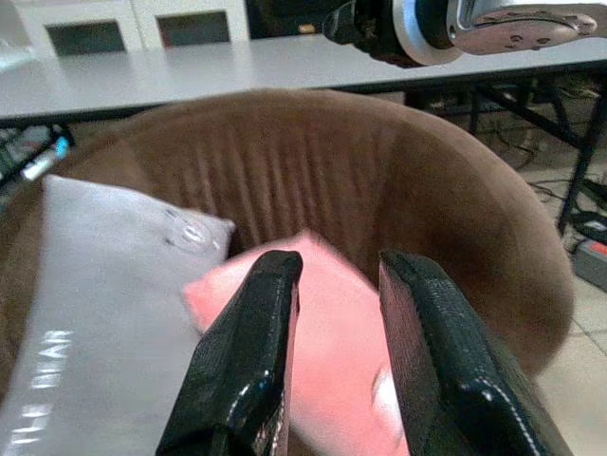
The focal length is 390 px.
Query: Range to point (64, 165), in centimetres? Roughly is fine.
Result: 60 centimetres
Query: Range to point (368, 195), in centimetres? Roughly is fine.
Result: 66 centimetres
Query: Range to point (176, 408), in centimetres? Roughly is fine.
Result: 6 centimetres
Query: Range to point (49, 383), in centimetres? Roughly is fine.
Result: 40 centimetres
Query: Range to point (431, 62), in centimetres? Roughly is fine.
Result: 30 centimetres
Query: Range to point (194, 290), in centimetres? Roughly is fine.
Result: 50 centimetres
